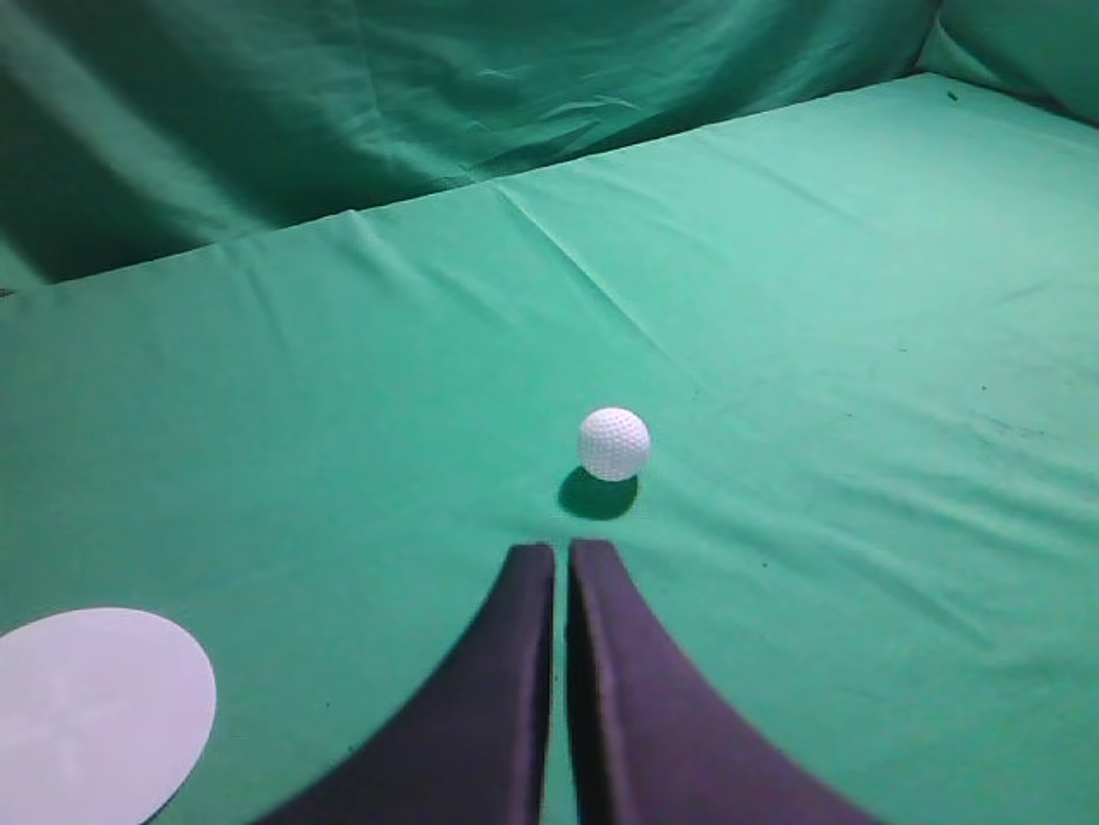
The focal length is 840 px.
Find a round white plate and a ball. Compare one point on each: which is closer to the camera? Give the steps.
Round white plate: pixel (109, 695), depth ≈ 34.2 cm
Ball: pixel (612, 433), depth ≈ 41.5 cm
Depths: 34.2 < 41.5
Answer: round white plate
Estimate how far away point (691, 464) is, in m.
0.446
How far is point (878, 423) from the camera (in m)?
0.470
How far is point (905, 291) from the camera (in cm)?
57.0
